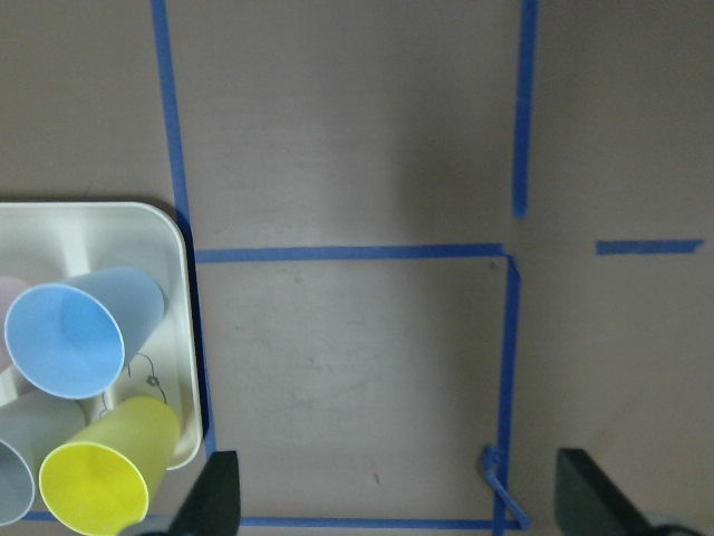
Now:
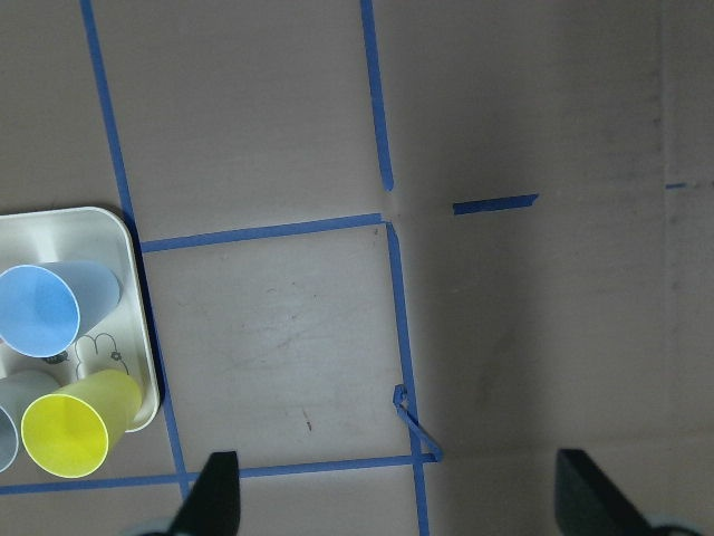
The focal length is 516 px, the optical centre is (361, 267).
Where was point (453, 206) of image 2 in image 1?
[596, 243]
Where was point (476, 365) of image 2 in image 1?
[588, 431]
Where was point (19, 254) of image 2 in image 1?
[38, 250]
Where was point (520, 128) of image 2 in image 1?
[698, 158]
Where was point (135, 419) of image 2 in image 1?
[173, 455]
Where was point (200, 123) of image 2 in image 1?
[286, 108]
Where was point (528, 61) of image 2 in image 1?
out of view
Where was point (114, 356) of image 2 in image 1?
[150, 381]
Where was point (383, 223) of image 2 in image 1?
[503, 257]
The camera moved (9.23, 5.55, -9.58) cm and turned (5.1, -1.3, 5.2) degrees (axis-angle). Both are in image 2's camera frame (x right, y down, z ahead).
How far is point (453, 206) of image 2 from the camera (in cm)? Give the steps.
Match in image 1: (596, 243)
Lens distortion: small
Without the rotation = (596, 243) rotated by (-5.1, 1.3, -5.2) degrees = (609, 267)
Parallax in x = 609 − 453 = 156 px
Pixels from centre = 609 − 361 = 248 px
Depth = (focal length × move right − pixels from centre × move ahead) / parallax = (516 × 9.23 − 248 × (-9.58)) / 156 = (4762.68 − (-2375.84)) / 156 = 7138.52 / 156 = 45.8 cm
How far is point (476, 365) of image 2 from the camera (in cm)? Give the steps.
Match in image 1: (588, 431)
Lens distortion: small
Without the rotation = (588, 431) rotated by (-5.1, 1.3, -5.2) degrees = (626, 462)
Parallax in x = 626 − 476 = 150 px
Pixels from centre = 626 − 361 = 265 px
Depth = (focal length × move right − pixels from centre × move ahead) / parallax = (516 × 9.23 − 265 × (-9.58)) / 150 = (4762.68 − (-2538.7)) / 150 = 7301.38 / 150 = 48.7 cm
